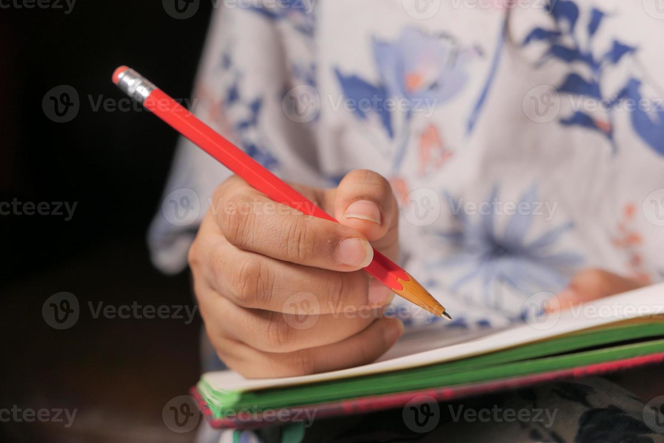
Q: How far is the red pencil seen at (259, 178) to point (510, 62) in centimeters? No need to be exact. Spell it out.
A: Eighteen centimetres
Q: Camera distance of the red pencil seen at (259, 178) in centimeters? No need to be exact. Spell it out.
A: Twenty-six centimetres
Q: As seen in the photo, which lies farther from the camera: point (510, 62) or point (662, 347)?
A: Point (510, 62)
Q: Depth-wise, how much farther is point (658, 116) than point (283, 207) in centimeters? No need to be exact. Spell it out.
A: Eight centimetres
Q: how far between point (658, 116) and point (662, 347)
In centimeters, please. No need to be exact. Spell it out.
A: Seventeen centimetres
